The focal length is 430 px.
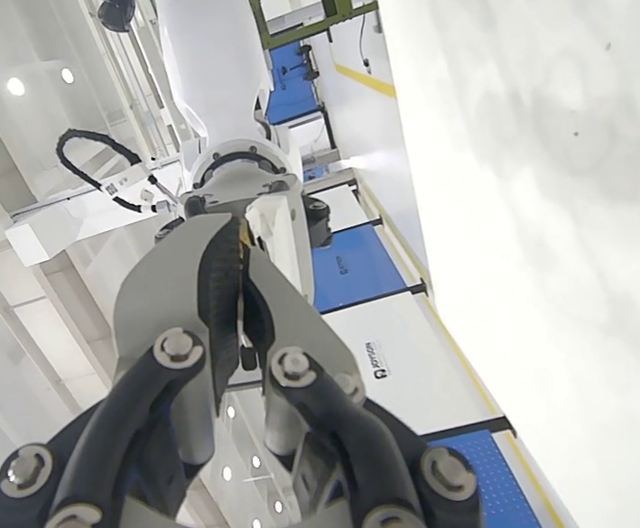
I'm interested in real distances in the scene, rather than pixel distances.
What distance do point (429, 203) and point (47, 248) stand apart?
368.7 cm

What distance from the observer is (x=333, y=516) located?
0.067 m

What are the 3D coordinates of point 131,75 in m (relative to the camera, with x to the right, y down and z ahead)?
(-2.292, -2.326, 4.929)

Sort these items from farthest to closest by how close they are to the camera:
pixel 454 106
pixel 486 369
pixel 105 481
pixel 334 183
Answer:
pixel 334 183
pixel 486 369
pixel 454 106
pixel 105 481

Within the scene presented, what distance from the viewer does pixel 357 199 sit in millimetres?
5676

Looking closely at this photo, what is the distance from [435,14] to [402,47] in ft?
0.414

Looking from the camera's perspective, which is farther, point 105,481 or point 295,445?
point 295,445

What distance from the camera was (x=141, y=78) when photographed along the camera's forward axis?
4.999 meters

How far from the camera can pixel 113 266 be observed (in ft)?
14.878

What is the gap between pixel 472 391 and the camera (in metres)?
2.885

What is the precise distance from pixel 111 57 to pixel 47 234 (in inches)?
99.63

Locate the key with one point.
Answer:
[249,358]

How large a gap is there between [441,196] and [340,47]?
4055 mm

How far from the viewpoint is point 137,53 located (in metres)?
4.887

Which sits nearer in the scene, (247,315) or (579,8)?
(247,315)

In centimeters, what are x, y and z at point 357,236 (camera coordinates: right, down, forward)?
(39.8, -29.9, 488.6)

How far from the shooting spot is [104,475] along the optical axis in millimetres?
64

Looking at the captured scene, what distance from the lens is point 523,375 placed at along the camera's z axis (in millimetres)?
501
